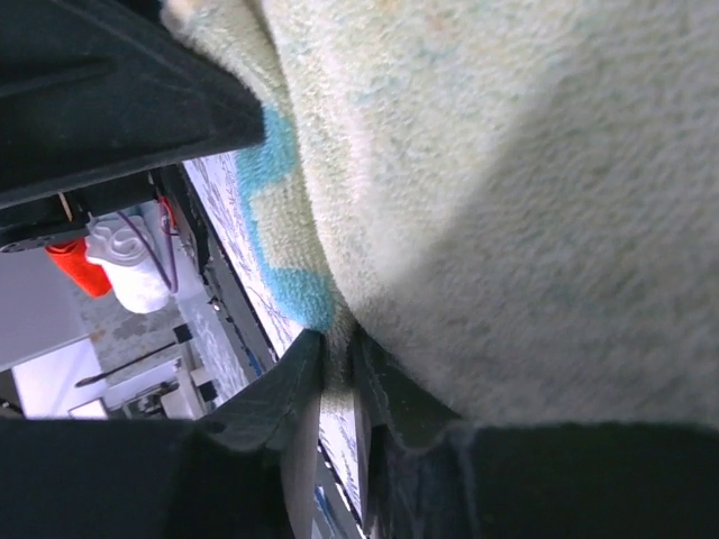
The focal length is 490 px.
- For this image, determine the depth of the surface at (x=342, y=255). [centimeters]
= 11.7
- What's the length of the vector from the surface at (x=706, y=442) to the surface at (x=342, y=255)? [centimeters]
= 8.9
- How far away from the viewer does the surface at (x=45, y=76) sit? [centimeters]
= 10.7
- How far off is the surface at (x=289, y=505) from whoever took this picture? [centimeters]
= 6.3
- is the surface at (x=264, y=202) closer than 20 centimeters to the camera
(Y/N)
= Y
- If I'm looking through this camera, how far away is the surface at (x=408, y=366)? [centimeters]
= 11.3
